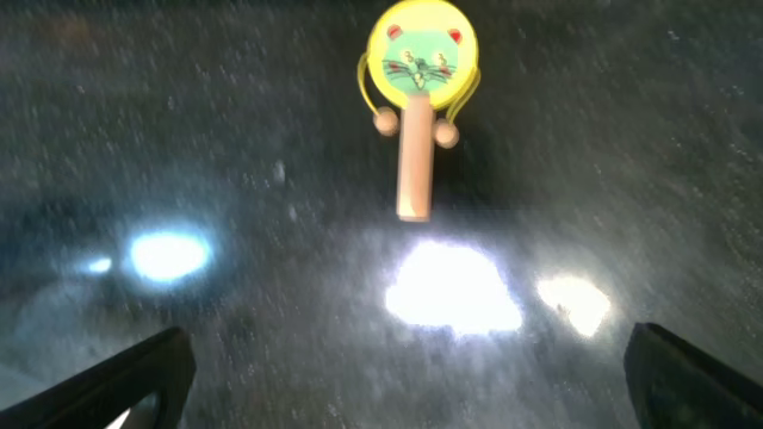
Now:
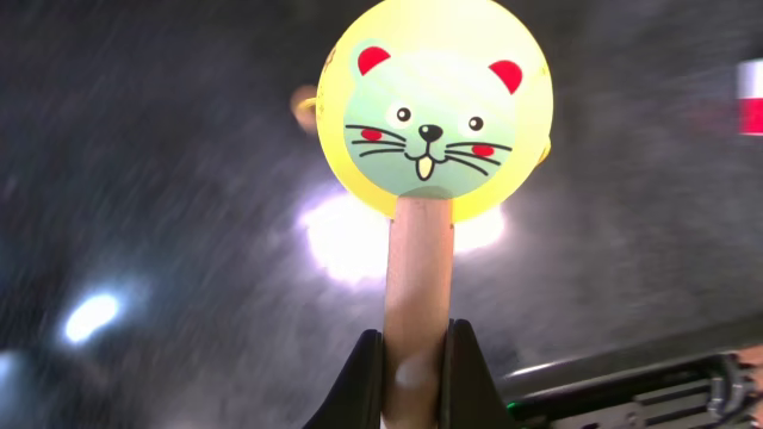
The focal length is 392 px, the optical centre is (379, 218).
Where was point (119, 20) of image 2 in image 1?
[575, 53]
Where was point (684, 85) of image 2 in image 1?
out of view
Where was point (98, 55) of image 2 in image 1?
[524, 87]
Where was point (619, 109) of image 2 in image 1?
out of view
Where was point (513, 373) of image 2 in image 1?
out of view
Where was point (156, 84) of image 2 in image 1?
[579, 144]
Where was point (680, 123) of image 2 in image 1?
out of view
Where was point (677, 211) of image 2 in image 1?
out of view
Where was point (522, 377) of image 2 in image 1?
out of view
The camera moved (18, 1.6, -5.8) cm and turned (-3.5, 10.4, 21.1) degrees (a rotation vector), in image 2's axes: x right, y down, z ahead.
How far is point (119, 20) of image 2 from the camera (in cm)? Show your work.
In image 1: (575, 53)
Lens distortion: small
With the camera's turn undone = (575, 53) rotated by (3.5, -10.4, -21.1) degrees = (426, -11)
Disparity in x = 426 − 119 = 307 px
Pixels from centre = 426 − 379 = 47 px
Depth = (focal length × move right − pixels from centre × move ahead) ÷ disparity = (392 × 18 − 47 × (-5.8)) ÷ 307 = (7056 − (-272.6)) ÷ 307 = 7328.6 ÷ 307 = 23.9 cm
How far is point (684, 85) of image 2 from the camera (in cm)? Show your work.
In image 1: out of view, so can't triangulate
Depth ≈ 26.7 cm
